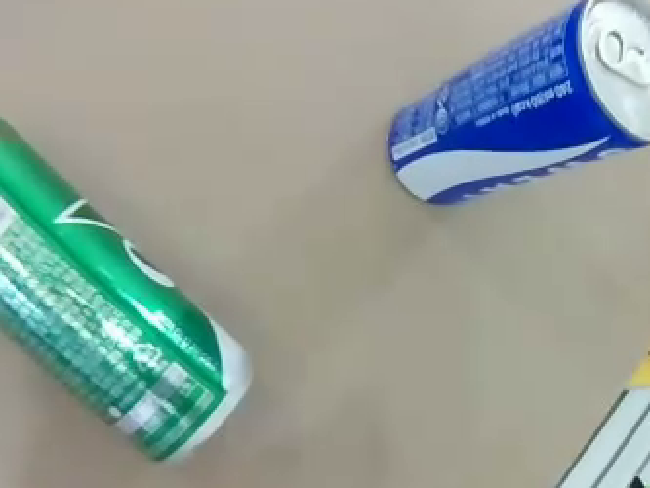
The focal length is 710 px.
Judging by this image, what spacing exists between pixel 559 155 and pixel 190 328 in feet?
0.450

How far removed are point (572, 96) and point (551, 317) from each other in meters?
0.165

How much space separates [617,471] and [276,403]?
0.360 m

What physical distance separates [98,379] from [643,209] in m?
0.306

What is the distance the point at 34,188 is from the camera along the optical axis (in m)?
0.220

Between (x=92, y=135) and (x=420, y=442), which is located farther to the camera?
(x=420, y=442)

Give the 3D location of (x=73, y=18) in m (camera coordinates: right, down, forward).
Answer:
(-0.107, -0.096, 0.277)

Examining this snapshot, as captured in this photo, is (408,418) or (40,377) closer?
(40,377)

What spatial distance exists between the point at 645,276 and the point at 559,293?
6.6 cm

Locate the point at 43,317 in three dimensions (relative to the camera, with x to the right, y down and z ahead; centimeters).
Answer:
(-9.1, 2.1, 21.6)

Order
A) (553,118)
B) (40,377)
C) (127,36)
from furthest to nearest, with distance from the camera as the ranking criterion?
(127,36) > (40,377) > (553,118)

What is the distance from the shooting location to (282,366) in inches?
11.48

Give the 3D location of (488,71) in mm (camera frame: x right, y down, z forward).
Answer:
(57, -63, 245)

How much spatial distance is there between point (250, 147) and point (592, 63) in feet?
0.486

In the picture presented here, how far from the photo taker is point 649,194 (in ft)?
1.244

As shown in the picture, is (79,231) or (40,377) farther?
(40,377)

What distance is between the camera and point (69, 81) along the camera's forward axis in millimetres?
274

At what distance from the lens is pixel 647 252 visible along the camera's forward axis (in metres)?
0.374

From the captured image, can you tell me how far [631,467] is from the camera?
0.519 metres

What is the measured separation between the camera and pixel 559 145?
22.6cm

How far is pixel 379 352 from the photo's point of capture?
0.308 m

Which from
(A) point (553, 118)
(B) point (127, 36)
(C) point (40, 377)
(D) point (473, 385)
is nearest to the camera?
(A) point (553, 118)

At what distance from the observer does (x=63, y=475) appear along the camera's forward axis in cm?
25.4
